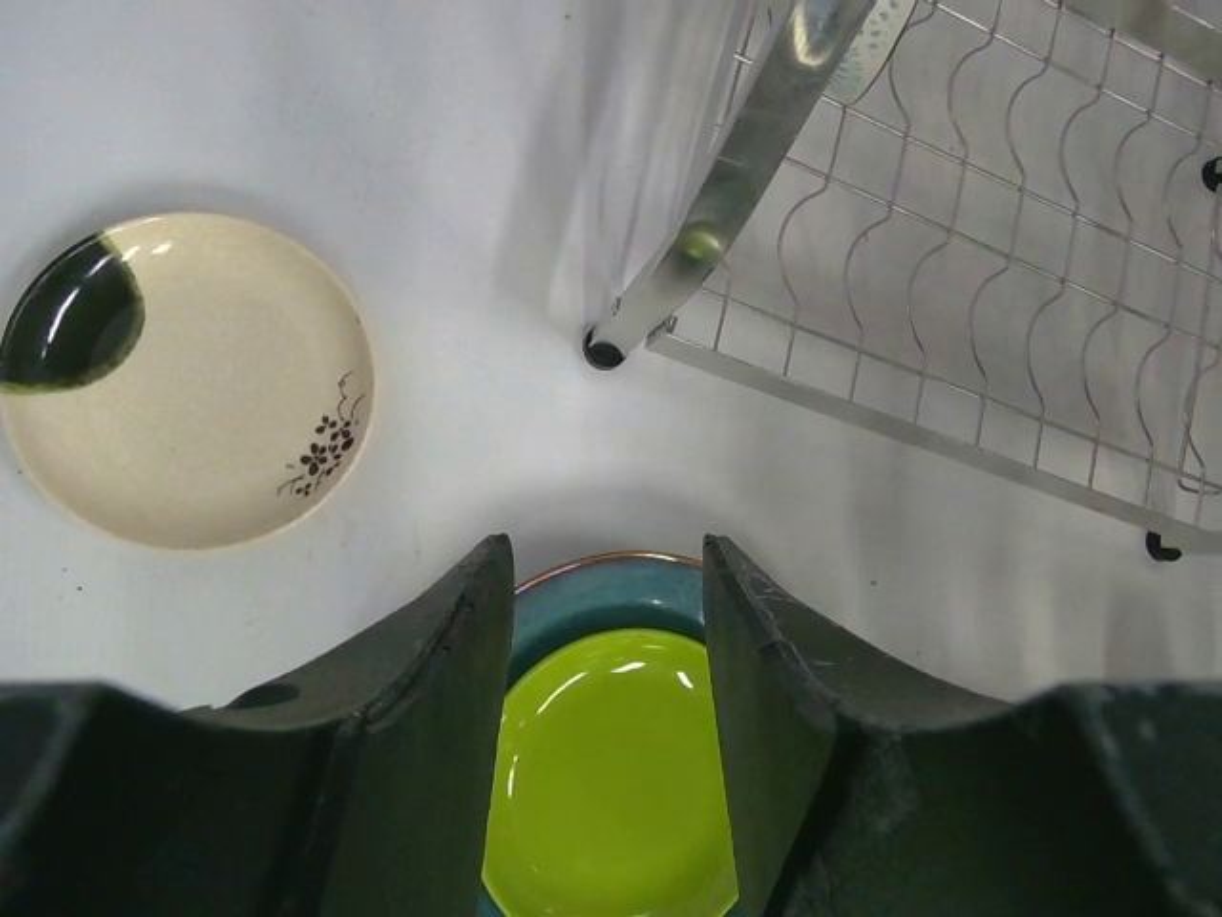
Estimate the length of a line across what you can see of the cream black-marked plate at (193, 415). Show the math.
Real size ≈ 14.9 cm
Edge pixels: (187, 214), (187, 547)
Size in the image = 547 − 214 = 333 px
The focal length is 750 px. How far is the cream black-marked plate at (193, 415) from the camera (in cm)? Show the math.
Distance = focal length × real size / size in the image = 750 × 14.9 / 333 = 33.6 cm
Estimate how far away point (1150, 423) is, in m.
0.479
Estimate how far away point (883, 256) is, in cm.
44.0
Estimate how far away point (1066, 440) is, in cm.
46.2
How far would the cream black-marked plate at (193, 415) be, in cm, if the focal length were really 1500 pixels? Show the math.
Distance = focal length × real size / size in the image = 1500 × 14.9 / 333 = 67.1 cm
